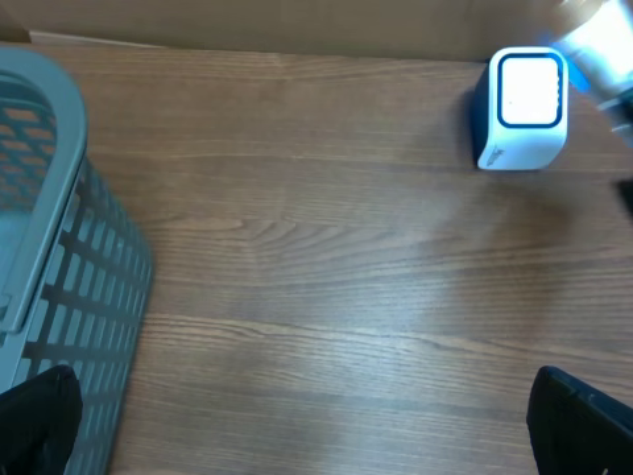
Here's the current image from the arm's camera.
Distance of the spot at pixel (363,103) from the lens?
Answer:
Looks like 584 millimeters.
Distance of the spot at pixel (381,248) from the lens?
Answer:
Looks like 520 millimeters.
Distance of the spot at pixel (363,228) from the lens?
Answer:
Looks like 528 millimeters.
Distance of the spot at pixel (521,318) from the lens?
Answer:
Looks like 494 millimeters.
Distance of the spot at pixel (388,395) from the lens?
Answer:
Looks like 468 millimeters.
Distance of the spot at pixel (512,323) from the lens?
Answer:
Looks like 492 millimeters.
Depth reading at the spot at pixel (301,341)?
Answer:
The depth is 486 millimeters.
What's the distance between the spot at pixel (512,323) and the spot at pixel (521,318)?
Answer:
13 millimeters or so.
